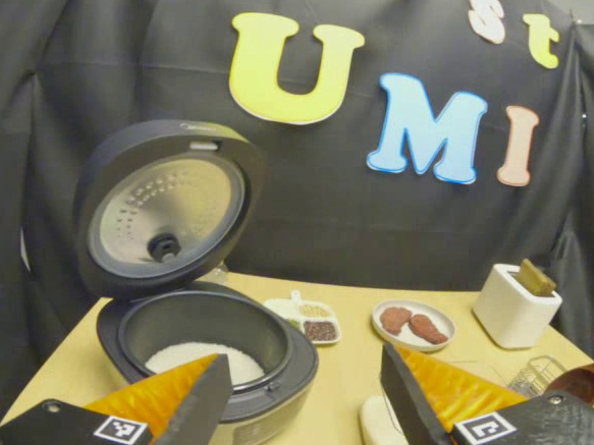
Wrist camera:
The segment joining the white block at 382,431 and the rice cooker at 265,395 has a length of 22.3 cm.
The segment joining pixel 294,313 and pixel 513,174 has a length of 87.1 cm.
The segment joining pixel 477,109 and pixel 125,350 has a length of 108.0 cm.
